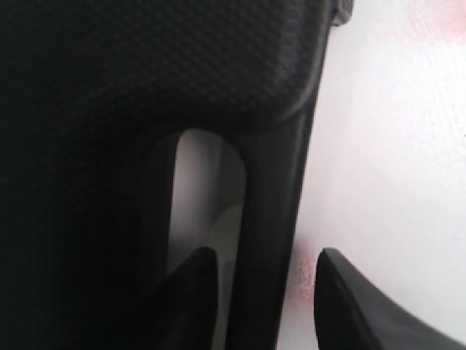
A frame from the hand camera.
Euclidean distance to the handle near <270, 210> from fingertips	3.5 centimeters
